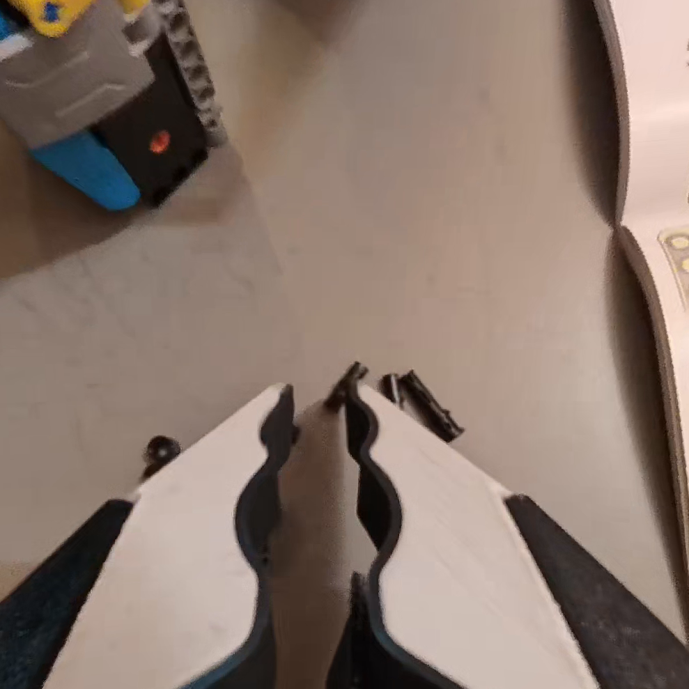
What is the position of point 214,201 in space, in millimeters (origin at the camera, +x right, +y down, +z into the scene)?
(-41, -41, 185)

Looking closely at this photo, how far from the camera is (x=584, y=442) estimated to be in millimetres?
164

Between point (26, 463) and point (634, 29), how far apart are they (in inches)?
8.44

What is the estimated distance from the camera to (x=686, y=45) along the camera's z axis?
6.89 inches

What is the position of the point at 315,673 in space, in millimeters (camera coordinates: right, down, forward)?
(-8, 96, 147)

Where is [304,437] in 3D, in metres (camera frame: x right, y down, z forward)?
(-0.012, 0.030, 0.165)

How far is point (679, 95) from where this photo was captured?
0.565 feet

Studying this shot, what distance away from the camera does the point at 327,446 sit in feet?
0.539

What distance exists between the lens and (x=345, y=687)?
145mm

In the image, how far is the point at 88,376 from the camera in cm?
17.0

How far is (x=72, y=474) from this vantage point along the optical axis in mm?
162

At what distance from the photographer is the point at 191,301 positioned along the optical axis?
176 mm

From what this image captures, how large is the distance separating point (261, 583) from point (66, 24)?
0.106 m

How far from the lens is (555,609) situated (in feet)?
0.231
